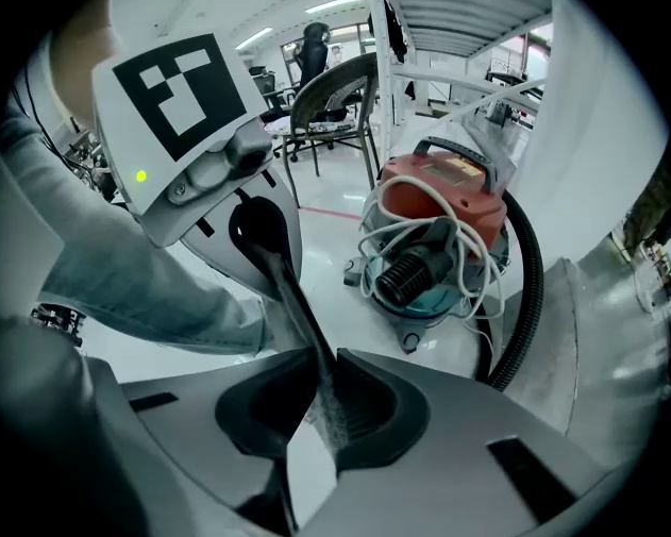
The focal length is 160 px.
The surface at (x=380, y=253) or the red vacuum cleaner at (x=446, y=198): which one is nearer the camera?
the red vacuum cleaner at (x=446, y=198)

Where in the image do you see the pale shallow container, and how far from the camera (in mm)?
not found

